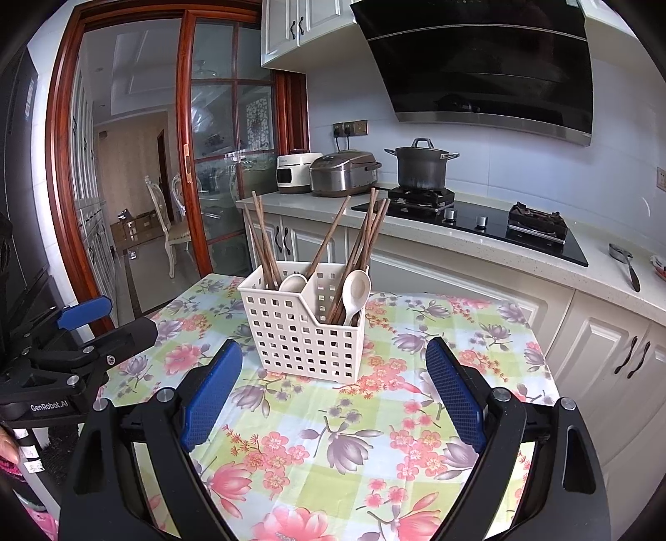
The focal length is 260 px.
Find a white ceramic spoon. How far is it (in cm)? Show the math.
Pixel: (357, 284)
Opposite edges: (342, 297), (368, 297)
Span in pixels = 368 - 342 = 26 px
Physical span: about 3.2 cm
Depth = focal length * physical span / span in pixels = 260 * 3.2 / 26 = 32.0 cm
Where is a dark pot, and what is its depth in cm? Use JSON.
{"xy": [421, 167], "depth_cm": 82.5}
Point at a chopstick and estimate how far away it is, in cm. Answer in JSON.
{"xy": [338, 217], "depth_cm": 33.5}
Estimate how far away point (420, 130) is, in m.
1.08
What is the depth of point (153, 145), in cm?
397.6
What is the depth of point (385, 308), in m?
0.51
